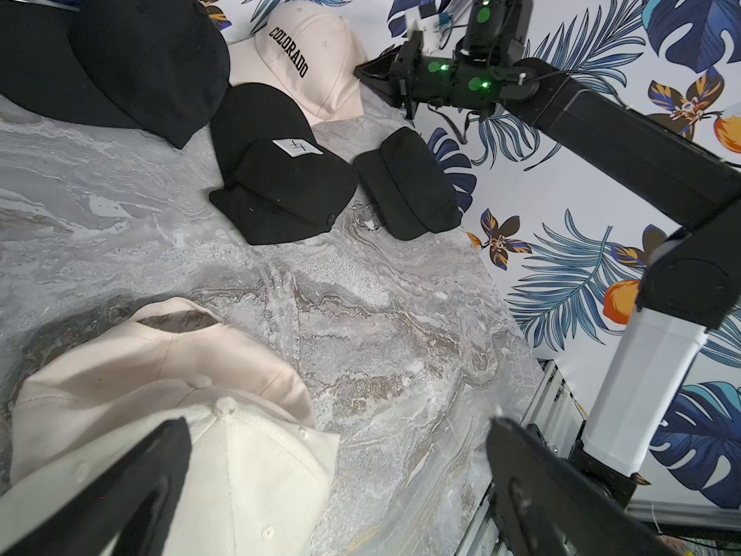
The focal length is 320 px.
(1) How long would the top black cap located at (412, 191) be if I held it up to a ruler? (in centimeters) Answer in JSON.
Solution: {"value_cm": 18.7}
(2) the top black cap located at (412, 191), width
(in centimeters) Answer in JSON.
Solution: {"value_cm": 13.2}
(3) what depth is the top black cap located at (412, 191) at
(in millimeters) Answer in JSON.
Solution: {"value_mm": 580}
